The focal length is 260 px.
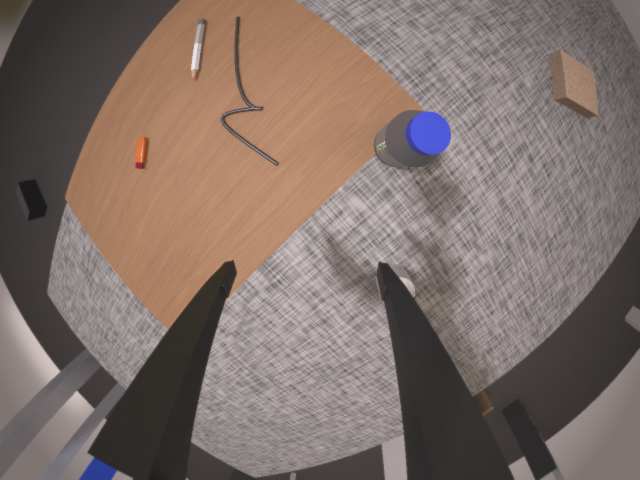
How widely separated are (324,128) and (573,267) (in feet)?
1.504

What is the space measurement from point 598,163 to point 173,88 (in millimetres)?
661

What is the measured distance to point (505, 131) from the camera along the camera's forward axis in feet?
0.801

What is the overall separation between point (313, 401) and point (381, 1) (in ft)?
1.973

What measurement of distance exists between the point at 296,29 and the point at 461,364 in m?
0.534

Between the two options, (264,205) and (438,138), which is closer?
(438,138)

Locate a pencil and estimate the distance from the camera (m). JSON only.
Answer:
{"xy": [197, 47], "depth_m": 0.232}

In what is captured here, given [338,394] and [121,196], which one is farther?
[338,394]

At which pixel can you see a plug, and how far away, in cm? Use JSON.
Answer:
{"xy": [141, 152], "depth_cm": 27.5}

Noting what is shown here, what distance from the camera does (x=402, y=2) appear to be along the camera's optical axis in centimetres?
20.9

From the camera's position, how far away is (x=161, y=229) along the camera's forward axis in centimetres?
31.3

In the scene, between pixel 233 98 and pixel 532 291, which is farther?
pixel 532 291

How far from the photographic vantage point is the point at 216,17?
227 millimetres

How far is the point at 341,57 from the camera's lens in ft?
0.785

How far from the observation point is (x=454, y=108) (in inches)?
9.64

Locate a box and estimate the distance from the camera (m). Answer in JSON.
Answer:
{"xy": [564, 91], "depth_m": 0.191}

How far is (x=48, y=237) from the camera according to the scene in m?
1.325

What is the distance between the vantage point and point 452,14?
20.6 centimetres

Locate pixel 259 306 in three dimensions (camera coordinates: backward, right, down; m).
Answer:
(-0.333, -0.082, 0.090)

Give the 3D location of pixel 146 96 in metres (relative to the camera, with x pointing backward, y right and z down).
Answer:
(-0.261, -0.242, -0.200)

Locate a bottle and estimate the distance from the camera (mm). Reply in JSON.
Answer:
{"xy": [417, 136], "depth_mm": 152}
